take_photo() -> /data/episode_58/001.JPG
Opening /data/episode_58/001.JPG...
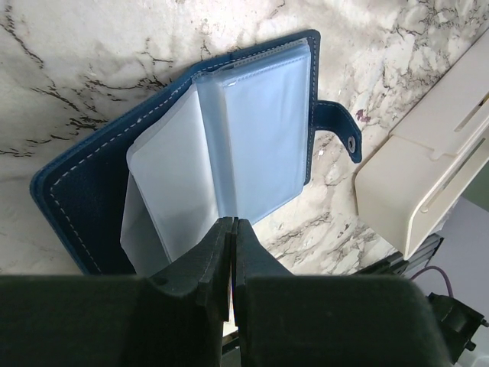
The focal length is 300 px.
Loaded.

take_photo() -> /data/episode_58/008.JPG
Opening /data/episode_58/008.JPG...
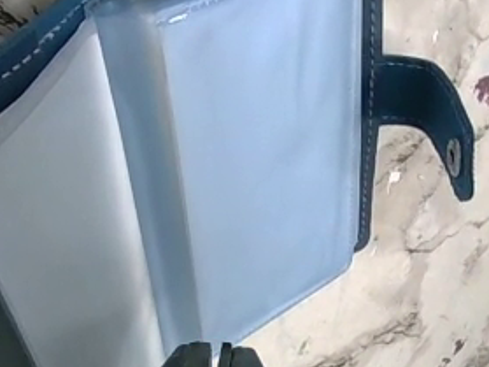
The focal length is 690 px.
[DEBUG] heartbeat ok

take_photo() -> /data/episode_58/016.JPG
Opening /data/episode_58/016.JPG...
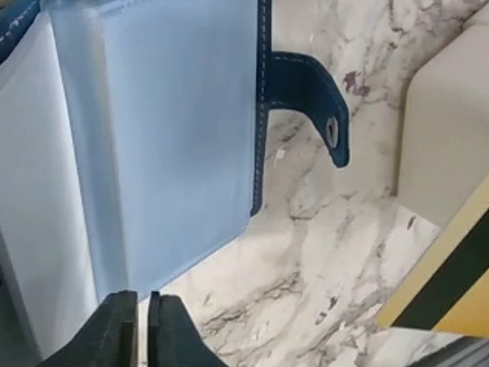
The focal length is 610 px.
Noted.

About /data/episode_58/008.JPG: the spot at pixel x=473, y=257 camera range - 28.7 centimetres
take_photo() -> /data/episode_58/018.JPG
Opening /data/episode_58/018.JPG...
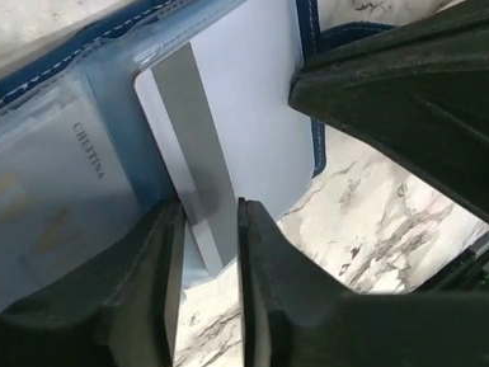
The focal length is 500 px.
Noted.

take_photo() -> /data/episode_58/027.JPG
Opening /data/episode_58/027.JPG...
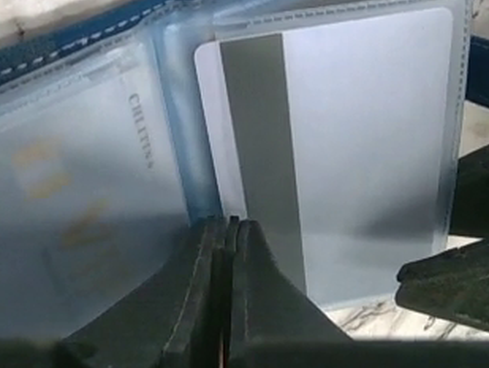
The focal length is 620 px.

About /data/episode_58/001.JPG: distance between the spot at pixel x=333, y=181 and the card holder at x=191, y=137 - 15.9 centimetres
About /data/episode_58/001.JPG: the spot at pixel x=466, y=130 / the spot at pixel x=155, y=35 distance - 25.0 centimetres
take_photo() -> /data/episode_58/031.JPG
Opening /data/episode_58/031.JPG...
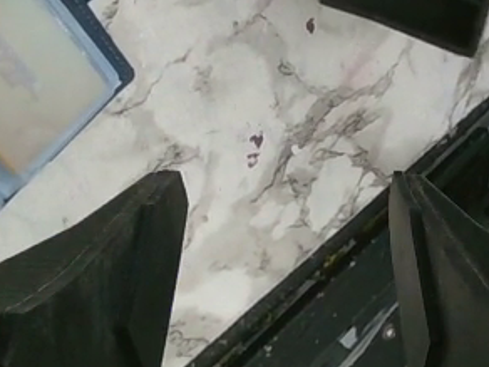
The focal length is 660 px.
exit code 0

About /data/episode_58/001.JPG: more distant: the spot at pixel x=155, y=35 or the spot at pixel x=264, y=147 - the spot at pixel x=264, y=147
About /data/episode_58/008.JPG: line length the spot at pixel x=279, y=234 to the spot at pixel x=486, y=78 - 10.5 centimetres
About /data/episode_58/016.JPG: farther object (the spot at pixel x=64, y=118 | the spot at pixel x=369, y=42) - the spot at pixel x=369, y=42
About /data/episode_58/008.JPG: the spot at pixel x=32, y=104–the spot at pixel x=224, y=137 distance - 4.7 centimetres
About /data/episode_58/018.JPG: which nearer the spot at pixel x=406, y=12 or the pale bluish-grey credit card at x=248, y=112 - the pale bluish-grey credit card at x=248, y=112
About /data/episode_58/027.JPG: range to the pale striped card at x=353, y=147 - 14.5 centimetres
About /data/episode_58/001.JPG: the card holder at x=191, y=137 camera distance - 13.2 centimetres
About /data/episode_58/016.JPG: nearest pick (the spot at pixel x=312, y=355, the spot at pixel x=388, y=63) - the spot at pixel x=388, y=63
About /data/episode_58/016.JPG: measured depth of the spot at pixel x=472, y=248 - 15.3 centimetres
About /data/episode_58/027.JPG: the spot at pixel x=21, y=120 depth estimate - 10.9 centimetres
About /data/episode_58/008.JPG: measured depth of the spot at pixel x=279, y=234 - 17.7 centimetres
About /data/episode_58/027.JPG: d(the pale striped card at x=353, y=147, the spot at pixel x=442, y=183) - 2.6 centimetres
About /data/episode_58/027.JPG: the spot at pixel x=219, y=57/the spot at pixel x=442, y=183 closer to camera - the spot at pixel x=219, y=57
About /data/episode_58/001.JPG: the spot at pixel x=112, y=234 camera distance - 12.9 centimetres
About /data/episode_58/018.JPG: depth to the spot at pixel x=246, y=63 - 14.1 centimetres
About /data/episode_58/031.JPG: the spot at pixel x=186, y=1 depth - 33.1 centimetres
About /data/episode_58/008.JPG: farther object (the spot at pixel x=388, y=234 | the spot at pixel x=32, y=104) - the spot at pixel x=388, y=234
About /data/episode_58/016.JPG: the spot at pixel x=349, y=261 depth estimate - 33.4 centimetres
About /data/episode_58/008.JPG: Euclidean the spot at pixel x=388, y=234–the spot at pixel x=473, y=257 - 7.1 centimetres
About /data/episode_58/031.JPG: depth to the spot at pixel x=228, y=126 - 36.6 centimetres
